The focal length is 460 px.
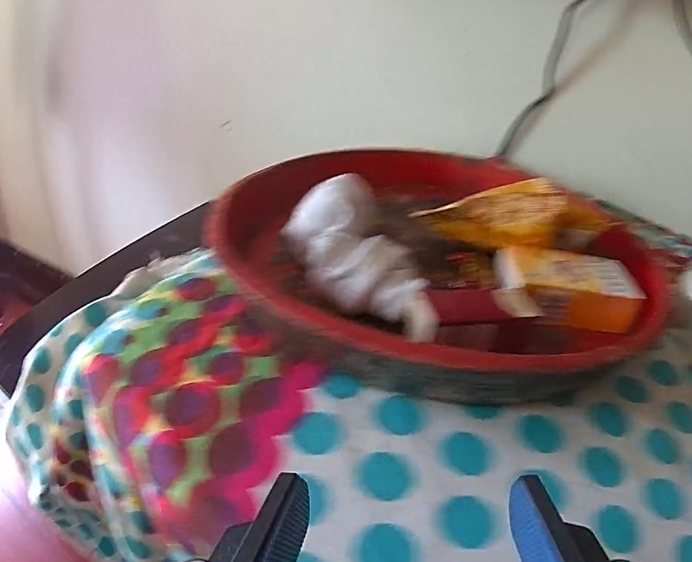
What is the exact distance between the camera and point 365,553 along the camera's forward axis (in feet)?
0.47

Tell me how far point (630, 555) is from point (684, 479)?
62 mm

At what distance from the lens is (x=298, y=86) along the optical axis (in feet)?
2.08

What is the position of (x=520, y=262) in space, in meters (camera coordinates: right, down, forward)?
(0.108, -0.014, 0.273)

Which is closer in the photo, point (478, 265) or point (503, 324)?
point (503, 324)

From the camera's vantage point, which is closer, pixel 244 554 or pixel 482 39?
pixel 244 554

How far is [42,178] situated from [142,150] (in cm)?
58.1

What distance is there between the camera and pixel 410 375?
19.7 centimetres

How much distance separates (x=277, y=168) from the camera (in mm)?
384

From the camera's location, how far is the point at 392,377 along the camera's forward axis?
0.668 feet

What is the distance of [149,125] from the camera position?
0.82 m

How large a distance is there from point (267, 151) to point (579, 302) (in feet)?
1.90

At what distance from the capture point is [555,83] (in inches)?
18.20

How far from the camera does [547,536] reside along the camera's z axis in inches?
2.95

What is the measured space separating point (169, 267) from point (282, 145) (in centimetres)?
25.4

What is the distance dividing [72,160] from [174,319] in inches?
41.20

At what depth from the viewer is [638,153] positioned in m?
0.44

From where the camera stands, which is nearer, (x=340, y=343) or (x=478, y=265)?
(x=340, y=343)

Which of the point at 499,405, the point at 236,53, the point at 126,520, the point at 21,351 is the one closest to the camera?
the point at 499,405

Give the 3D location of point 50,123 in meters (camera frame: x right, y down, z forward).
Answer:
(-0.817, -0.465, 1.017)

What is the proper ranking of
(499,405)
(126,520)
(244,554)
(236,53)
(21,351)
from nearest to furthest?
(244,554) < (499,405) < (126,520) < (21,351) < (236,53)

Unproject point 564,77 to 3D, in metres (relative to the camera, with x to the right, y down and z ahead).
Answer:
(0.241, -0.249, 0.453)

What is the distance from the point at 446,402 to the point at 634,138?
1.412 feet
